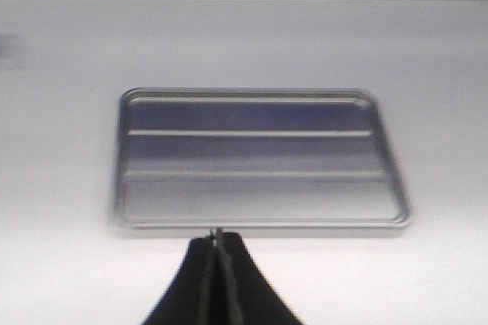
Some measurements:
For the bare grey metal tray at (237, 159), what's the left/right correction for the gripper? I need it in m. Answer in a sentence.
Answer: For the fingers to line up with the bare grey metal tray at (237, 159), the hand should shift 0.021 m to the right.
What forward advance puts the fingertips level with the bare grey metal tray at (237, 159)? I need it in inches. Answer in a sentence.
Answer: Ignoring sideways offset, the bare grey metal tray at (237, 159) is ahead of the fingertips along the gripper's axis by 11.4 in.
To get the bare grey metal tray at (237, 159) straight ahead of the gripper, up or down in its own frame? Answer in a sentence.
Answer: To aim directly at the bare grey metal tray at (237, 159), the end effector must shift, in its own frame, down.
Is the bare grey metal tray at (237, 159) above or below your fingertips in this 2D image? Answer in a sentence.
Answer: The bare grey metal tray at (237, 159) appears above the fingertips in the 2D image.
